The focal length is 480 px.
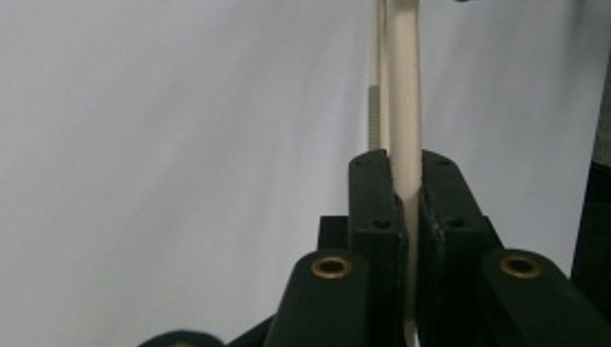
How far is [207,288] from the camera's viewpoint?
20.6cm

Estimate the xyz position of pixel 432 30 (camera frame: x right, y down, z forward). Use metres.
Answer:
(0.075, -0.084, 0.276)

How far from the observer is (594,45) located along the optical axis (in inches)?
10.58

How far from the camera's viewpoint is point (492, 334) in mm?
72

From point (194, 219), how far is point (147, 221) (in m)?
0.020

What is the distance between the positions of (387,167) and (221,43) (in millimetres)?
198

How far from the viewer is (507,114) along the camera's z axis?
246mm

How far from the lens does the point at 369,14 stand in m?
0.284

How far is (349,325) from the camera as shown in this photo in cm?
6.1

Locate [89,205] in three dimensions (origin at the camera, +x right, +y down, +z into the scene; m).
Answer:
(-0.096, 0.014, 0.227)

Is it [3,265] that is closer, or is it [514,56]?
[3,265]

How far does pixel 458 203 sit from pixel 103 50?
0.799ft

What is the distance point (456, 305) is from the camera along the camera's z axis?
79 millimetres

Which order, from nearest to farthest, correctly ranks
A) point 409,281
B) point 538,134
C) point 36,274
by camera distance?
point 409,281
point 36,274
point 538,134

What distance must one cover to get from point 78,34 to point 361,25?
159mm

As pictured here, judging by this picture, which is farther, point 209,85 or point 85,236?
point 209,85

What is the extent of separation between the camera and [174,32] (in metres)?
0.279

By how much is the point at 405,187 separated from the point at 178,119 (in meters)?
0.180

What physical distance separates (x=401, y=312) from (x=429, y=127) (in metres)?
0.172

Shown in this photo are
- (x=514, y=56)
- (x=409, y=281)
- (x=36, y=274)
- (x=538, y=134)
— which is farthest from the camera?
(x=514, y=56)

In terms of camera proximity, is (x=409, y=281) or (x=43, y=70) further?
(x=43, y=70)

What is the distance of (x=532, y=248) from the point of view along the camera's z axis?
20.9cm

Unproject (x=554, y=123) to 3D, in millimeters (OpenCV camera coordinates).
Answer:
(132, -26, 243)
